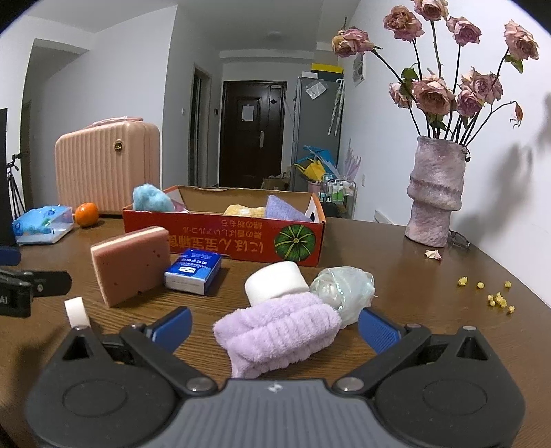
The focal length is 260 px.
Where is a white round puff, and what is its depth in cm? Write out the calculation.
Pixel: (275, 282)
Edge pixels: (244, 290), (301, 274)
Size in pixels = sqrt((301 - 244)**2 + (290 - 274)**2) = 59 px
Physical size ~ 5.6 cm
Distance from the camera = focal length * physical size / size in pixels = 260 * 5.6 / 59 = 24.7 cm
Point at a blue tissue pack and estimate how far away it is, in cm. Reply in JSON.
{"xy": [194, 270], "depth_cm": 29.4}
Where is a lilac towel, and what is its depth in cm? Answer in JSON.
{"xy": [279, 332], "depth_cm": 18.7}
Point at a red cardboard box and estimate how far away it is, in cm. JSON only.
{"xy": [224, 237], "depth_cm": 37.0}
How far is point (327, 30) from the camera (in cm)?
240.5
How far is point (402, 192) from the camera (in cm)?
112.7
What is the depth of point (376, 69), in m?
1.377
